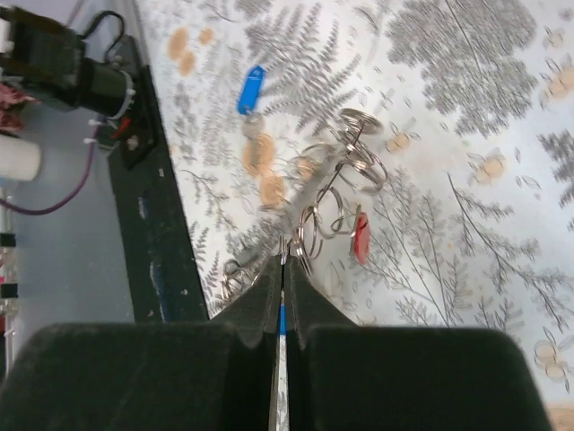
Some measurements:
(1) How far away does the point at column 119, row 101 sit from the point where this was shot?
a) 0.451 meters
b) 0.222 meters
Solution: a
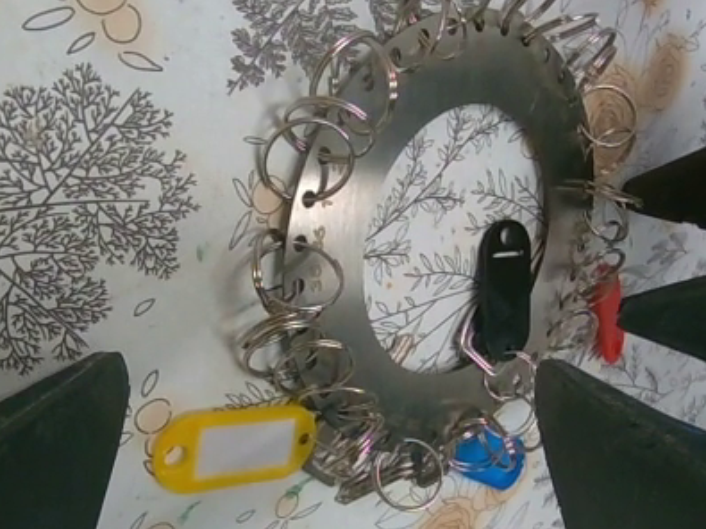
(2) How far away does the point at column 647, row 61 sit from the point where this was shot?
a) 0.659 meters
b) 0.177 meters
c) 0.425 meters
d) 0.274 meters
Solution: d
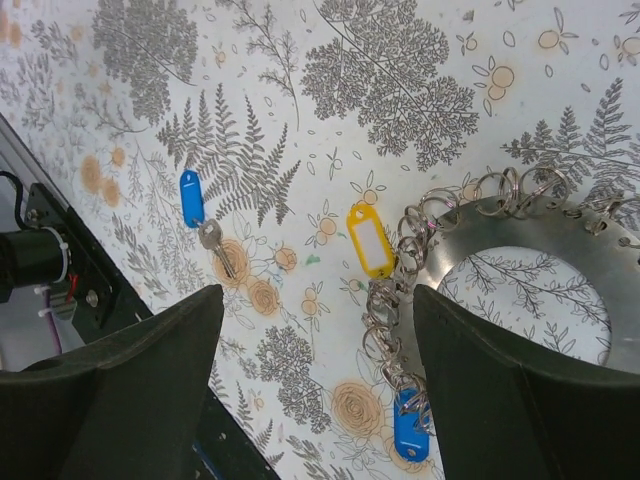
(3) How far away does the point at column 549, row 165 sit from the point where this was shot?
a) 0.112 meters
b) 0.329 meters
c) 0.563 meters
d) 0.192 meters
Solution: d
